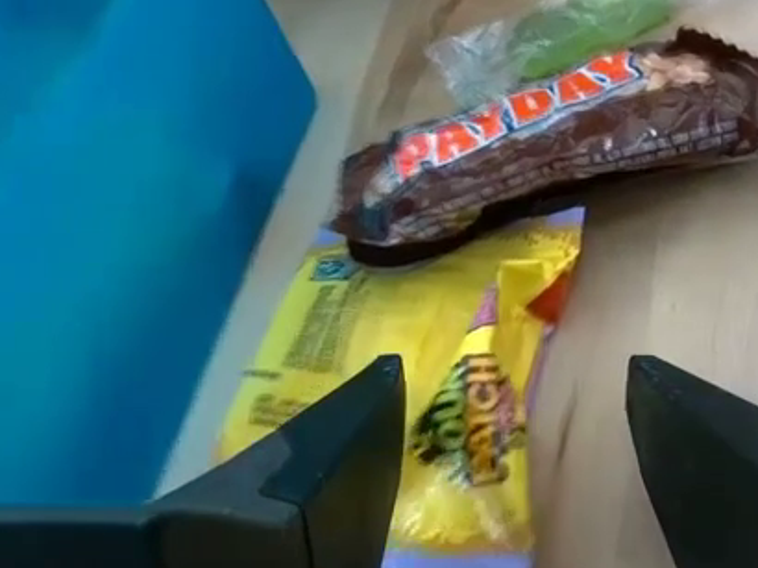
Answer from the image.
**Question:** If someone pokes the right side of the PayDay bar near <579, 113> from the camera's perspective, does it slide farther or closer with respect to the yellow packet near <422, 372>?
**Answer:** Closer.

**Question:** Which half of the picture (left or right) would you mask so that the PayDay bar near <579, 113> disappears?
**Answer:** Right.

